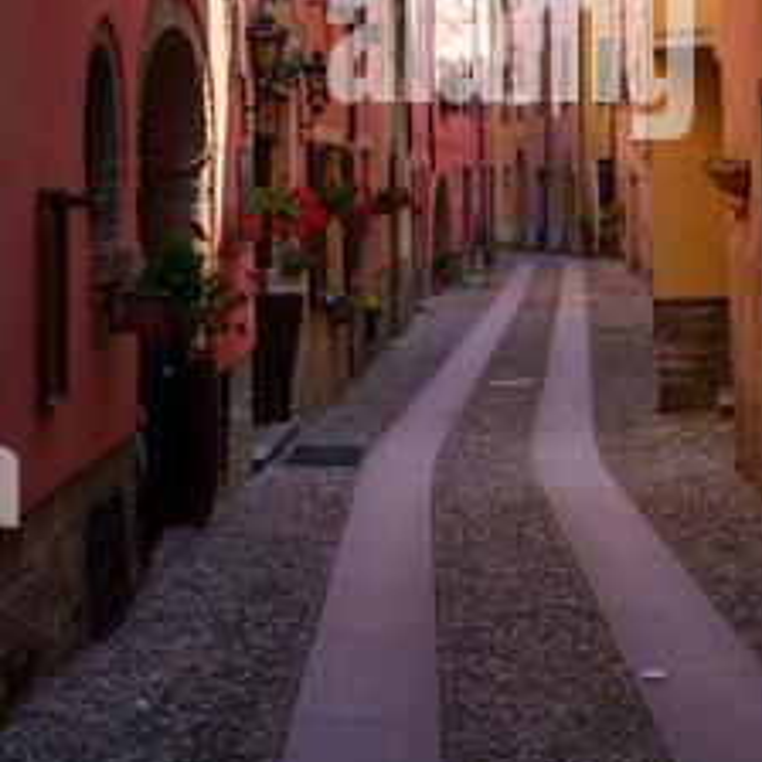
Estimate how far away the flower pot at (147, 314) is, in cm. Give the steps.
Endpoints: (113, 314), (173, 314)
Physical size ≈ 26.6 cm
Size in pixels = 173 - 113 = 60 px
Focal length ≈ 1980 px
Distance = focal length * physical size / size in pixels = 1980 * 26.6 / 60 = 877.8 cm
